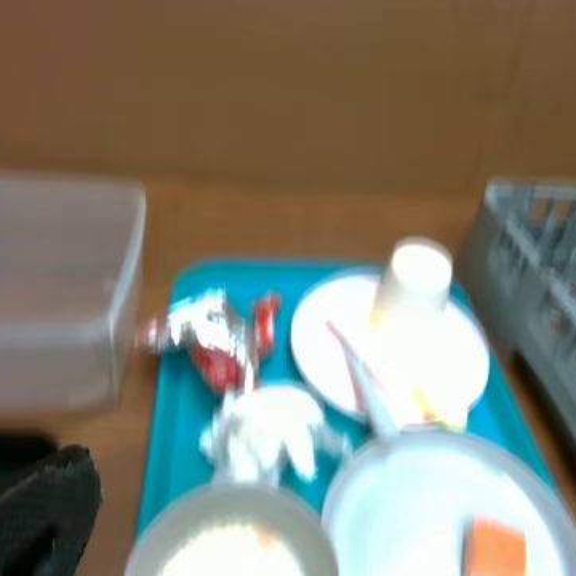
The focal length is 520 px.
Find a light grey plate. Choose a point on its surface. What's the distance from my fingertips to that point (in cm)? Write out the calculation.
Where the fingertips would meet: at (340, 473), depth ≈ 9.5 cm
Light grey plate: at (424, 480), depth ≈ 39.8 cm
Forward = object depth − fingertip depth = 39.8 − 9.5 = 30.3 cm
Right of the fingertips ≈ 6.2 cm
Down from the fingertips ≈ 11.3 cm
Distance = √(forward² + right² + down²) = √(30.3² + 6.2² + 11.3²) = 32.9 cm
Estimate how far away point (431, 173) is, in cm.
73.5
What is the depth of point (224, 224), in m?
0.62
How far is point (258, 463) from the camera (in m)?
0.36
